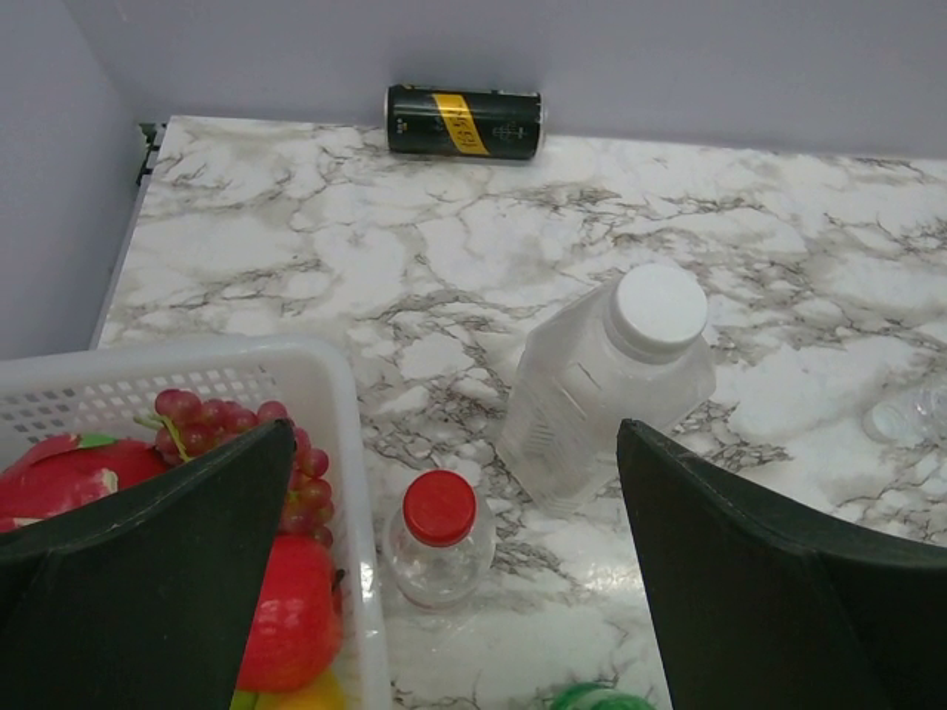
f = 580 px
Trimming the picture from its right side, which would disappear sooner: the small white cap seen at (659, 302) or the red cap seen at (438, 499)?
Answer:
the small white cap
With y measured downward from the top of the image, whose center has the lower y number, the small white cap seen at (659, 302) or the red cap seen at (438, 499)?
Answer:
the small white cap
To move the view from the small white cap seen at (659, 302) over to the red cap seen at (438, 499), should the camera pan left or right?
Answer:
left
